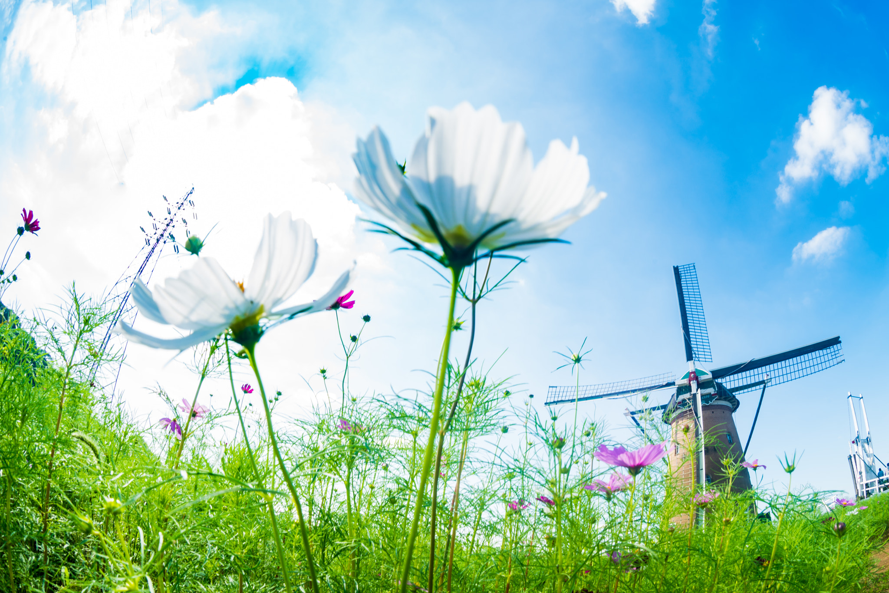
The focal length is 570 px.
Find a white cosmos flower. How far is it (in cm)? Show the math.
Position in the image: (474, 184)
Edges: (358, 177), (604, 195)
Size in the image = √((604 − 358)² + (195 − 177)²) = 247 px
Real size ≈ 7.4 cm
Distance from the camera = focal length × real size / size in the image = 570 × 7.4 / 247 = 17.1 cm
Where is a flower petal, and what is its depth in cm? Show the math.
Position in the image: (470, 170)
Edges: (461, 245), (475, 111)
Size in the image = √((475 − 461)² + (245 − 111)²) = 135 px
Real size ≈ 4.0 cm
Distance from the camera = focal length × real size / size in the image = 570 × 4.0 / 135 = 16.9 cm
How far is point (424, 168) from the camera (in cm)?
17.2
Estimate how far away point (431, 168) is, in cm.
17.3
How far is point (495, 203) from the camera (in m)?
0.174
